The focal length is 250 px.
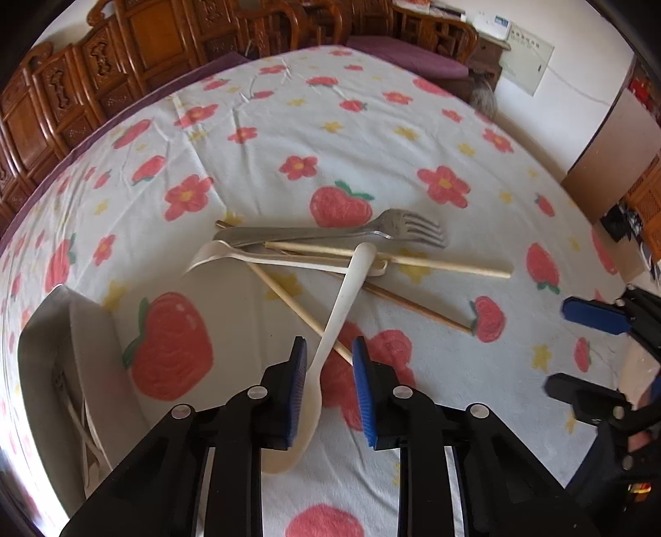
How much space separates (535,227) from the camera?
19.8cm

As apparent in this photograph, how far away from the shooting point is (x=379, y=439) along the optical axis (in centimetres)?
6.5

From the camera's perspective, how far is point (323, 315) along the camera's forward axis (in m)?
0.161

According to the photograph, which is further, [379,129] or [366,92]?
[366,92]

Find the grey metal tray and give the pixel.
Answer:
(45, 330)

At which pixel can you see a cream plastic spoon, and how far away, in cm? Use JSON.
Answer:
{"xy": [342, 305], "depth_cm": 15.4}

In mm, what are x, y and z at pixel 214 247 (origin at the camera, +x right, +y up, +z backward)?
(-80, 24, -163)

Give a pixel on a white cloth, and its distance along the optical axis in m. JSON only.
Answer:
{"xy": [372, 136], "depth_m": 0.237}

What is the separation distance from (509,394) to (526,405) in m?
0.022

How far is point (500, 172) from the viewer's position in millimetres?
228

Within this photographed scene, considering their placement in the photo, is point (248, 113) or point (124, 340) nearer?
point (124, 340)

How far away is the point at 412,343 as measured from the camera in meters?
0.154

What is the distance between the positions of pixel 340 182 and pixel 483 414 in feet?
0.646

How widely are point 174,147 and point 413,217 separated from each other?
0.938 feet

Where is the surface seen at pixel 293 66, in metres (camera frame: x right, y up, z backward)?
(-0.066, 0.392, -0.338)

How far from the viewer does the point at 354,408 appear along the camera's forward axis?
0.138 m

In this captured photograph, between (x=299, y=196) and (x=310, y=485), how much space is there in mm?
211

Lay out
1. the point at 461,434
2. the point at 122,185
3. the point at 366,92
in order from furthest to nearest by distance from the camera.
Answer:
the point at 366,92 → the point at 122,185 → the point at 461,434

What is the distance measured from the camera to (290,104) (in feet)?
0.877

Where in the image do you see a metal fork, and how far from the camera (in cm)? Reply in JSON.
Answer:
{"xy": [330, 233], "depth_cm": 18.3}

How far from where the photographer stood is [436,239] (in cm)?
18.4
